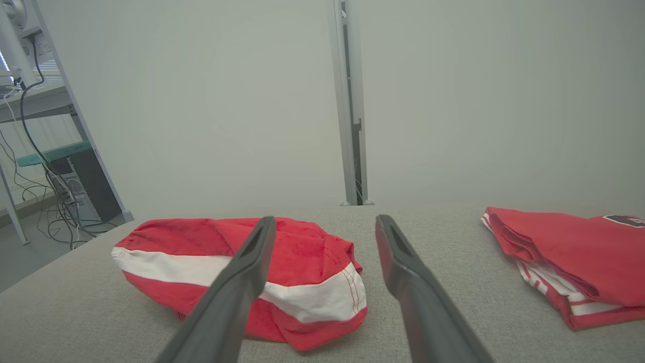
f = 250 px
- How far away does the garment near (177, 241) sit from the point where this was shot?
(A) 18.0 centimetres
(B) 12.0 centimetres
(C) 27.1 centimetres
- C
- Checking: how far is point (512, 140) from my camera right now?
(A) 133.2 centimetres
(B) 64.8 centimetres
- B
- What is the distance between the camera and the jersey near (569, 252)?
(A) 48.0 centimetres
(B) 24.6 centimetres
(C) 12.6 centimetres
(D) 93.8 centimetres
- B
